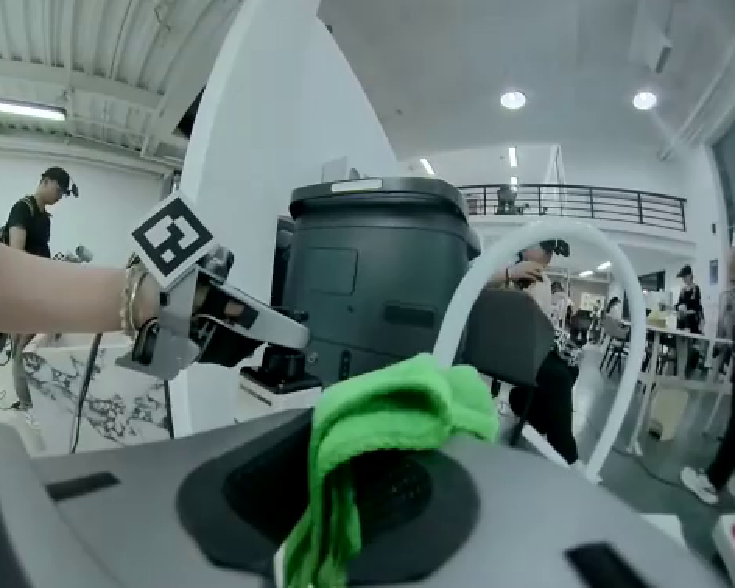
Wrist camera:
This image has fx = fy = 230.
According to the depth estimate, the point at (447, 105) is three hundred ninety-nine centimetres from the camera.
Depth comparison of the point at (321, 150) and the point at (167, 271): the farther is the point at (321, 150).
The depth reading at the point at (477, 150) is five hundred three centimetres.
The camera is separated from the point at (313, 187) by fifty-seven centimetres.
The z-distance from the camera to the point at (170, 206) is fifteen centimetres.
